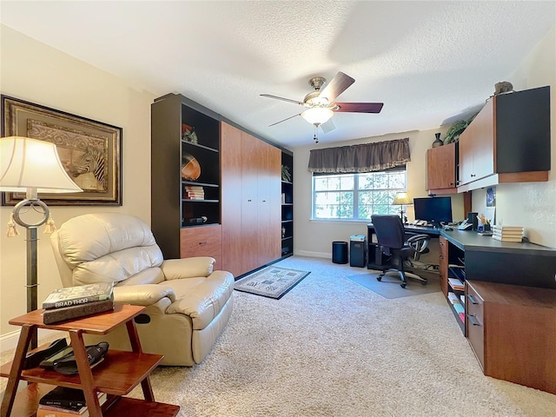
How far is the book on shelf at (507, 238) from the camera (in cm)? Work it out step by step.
Edge pixels: (491, 237), (522, 238)
True span ≈ 26.5 cm
Apparent span = √((522 − 491)² + (238 − 237)²) = 31 px
Focal length ≈ 230 px
Distance = focal length × true span ÷ apparent span = 230 × 26.5 ÷ 31 = 196.6 cm
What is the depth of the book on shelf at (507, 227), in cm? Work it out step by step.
Edge pixels: (492, 227), (523, 229)
True span ≈ 26.7 cm
Apparent span = √((523 − 492)² + (229 − 227)²) = 31 px
Distance = focal length × true span ÷ apparent span = 230 × 26.7 ÷ 31 = 198.1 cm
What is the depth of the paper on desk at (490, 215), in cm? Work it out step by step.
Edge pixels: (491, 206), (491, 225)
True span ≈ 22.0 cm
Apparent span = 225 − 206 = 19 px
Distance = focal length × true span ÷ apparent span = 230 × 22.0 ÷ 19 = 266.3 cm
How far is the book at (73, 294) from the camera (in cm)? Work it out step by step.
Edge pixels: (42, 302), (113, 290)
True span ≈ 34.3 cm
Apparent span = √((113 − 42)² + (302 − 290)²) = 72 px
Distance = focal length × true span ÷ apparent span = 230 × 34.3 ÷ 72 = 109.6 cm
